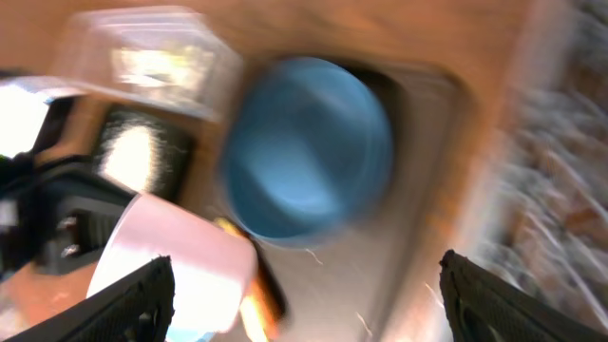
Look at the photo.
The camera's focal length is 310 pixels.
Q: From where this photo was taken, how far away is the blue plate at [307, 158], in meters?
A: 0.378 m.
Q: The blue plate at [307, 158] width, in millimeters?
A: 201 mm.
